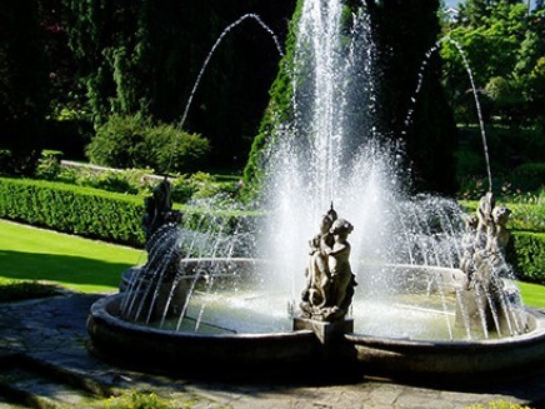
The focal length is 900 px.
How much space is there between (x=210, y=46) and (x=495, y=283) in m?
21.8

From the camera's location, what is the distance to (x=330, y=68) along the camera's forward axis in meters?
18.7

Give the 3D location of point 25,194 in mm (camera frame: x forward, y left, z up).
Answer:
(20142, 5445, 226)

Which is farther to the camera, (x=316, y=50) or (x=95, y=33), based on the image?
(x=95, y=33)

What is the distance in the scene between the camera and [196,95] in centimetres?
3070

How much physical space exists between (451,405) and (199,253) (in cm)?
790

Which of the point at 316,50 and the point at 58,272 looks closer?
the point at 58,272

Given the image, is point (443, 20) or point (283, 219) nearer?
point (283, 219)

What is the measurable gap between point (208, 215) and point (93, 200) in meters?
2.77

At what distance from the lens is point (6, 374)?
8874 millimetres

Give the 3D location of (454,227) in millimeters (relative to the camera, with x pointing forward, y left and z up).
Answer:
(16967, -3449, -429)

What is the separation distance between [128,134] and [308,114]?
34.1ft

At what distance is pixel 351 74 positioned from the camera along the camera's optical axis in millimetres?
19030

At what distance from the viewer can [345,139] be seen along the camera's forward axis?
1880 centimetres

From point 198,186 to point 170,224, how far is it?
11.1 m

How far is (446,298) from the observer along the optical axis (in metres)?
12.2

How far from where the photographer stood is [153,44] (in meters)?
29.6

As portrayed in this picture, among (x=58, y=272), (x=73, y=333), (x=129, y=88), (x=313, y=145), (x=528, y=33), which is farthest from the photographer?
(x=528, y=33)

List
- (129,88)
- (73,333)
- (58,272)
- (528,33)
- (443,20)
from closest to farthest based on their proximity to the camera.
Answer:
(73,333), (58,272), (129,88), (528,33), (443,20)

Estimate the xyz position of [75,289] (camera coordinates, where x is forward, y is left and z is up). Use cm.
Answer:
(1315, 283, -122)

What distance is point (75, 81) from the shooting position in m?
34.1

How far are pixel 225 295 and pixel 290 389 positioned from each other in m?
3.95

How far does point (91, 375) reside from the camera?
850 cm
